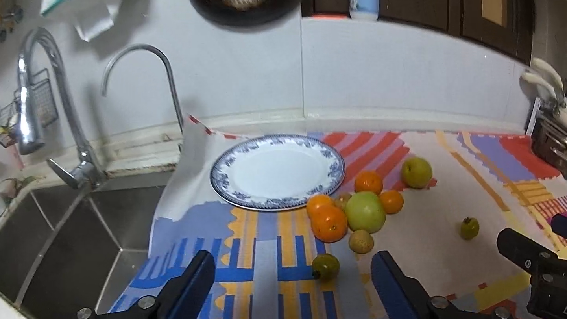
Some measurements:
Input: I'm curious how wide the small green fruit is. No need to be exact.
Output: 29 millimeters
